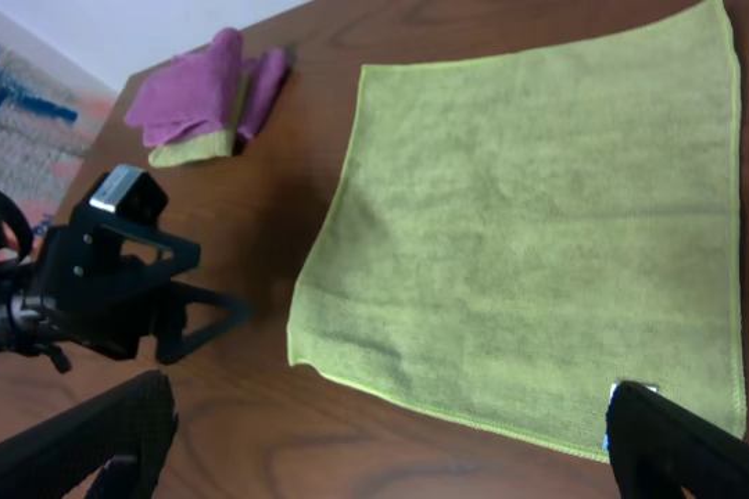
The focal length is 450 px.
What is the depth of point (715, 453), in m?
0.065
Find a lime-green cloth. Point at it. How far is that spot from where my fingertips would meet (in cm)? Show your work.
Where the fingertips would meet: at (387, 412), depth ≈ 9.5 cm
Lime-green cloth: at (518, 282), depth ≈ 29.9 cm
Ahead = object depth - fingertip depth = 29.9 - 9.5 = 20.4 cm
Right of the fingertips ≈ 8.6 cm
Down from the fingertips ≈ -1.2 cm
Distance = sqrt(ahead^2 + right^2 + down^2) = sqrt(20.4^2 + 8.6^2 + (-1.2)^2) = 22.2 cm
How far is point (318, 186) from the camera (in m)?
0.456
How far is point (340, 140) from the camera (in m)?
0.468
